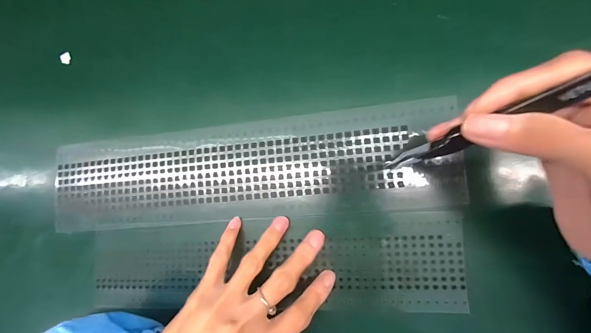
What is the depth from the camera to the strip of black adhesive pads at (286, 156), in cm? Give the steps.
Opposite edges: (55, 195), (463, 156)
Real size across the line of sight ~ 34.2 cm
Apparent size = sqrt((463 - 55)**2 + (195 - 156)**2) = 410 px
Focal length ~ 260 px
Distance from the camera = focal length * real size / apparent size = 260 * 34.2 / 410 = 21.7 cm
